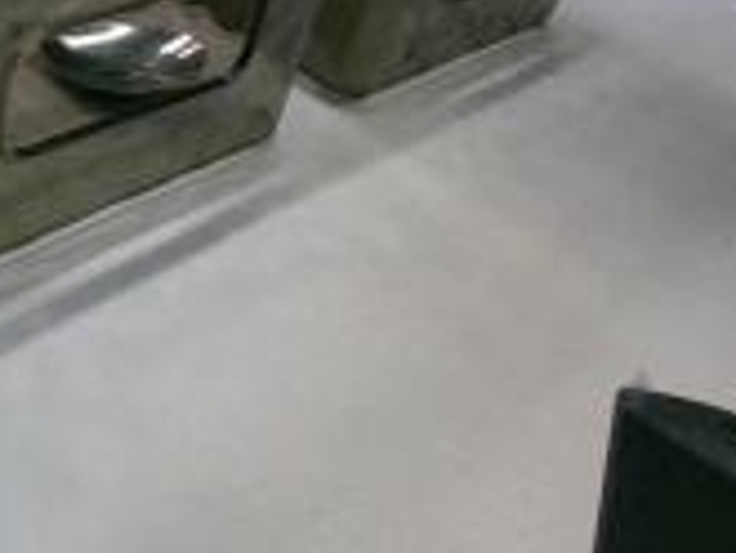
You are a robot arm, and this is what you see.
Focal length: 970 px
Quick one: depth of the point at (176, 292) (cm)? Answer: 24.3 centimeters
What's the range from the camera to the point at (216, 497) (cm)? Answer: 20.1 centimeters
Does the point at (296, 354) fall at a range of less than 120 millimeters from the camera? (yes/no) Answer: no
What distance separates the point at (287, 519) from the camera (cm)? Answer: 20.3 centimeters
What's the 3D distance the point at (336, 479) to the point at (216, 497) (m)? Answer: 0.029 meters
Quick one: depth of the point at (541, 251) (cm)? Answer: 31.2 centimeters
